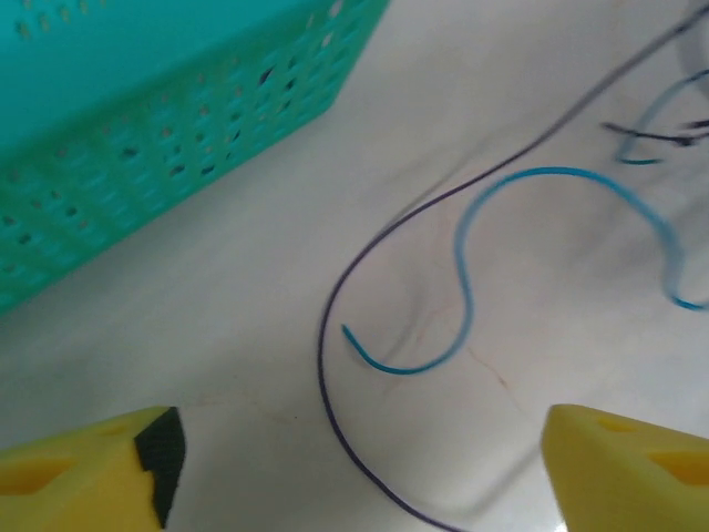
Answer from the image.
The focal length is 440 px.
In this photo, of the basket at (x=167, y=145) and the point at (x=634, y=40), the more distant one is the point at (x=634, y=40).
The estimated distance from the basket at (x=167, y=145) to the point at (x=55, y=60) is 0.056 m.
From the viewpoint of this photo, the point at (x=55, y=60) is 0.061 m away.
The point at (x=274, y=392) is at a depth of 0.150 m.
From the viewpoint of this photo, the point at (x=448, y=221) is 0.179 m away.
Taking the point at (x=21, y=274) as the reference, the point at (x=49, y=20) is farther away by 0.063 m.
